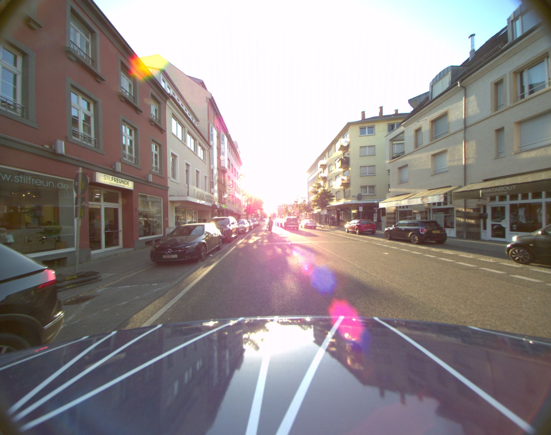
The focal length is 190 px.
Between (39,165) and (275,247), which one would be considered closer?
(39,165)

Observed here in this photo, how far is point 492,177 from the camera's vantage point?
443 inches

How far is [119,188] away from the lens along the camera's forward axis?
8700 millimetres

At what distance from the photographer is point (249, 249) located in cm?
1043

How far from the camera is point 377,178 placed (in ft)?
96.7

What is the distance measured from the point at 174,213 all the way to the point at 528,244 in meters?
17.3

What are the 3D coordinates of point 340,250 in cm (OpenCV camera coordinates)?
(308, 152, 935)

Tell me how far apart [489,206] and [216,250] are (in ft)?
53.2

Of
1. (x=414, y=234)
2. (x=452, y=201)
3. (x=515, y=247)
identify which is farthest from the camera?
(x=452, y=201)

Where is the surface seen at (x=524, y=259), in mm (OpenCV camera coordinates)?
(8070, 1289, 6286)

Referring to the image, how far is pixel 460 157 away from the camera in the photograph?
13093 millimetres

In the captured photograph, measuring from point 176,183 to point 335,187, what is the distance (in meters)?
29.9

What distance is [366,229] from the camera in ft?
57.4

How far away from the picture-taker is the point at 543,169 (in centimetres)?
918

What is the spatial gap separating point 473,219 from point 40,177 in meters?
20.7

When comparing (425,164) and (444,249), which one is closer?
(444,249)

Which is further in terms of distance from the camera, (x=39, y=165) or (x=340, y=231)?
(x=340, y=231)

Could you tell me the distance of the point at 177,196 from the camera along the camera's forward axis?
47.6ft

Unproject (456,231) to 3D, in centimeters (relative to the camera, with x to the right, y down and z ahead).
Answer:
(1280, 82, 1378)

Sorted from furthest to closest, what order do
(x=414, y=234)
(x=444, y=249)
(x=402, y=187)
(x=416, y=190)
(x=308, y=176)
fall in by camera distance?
(x=308, y=176), (x=402, y=187), (x=416, y=190), (x=414, y=234), (x=444, y=249)

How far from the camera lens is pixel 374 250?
9.47 m

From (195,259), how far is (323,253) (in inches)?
212

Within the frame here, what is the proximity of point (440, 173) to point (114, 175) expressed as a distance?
68.5 feet
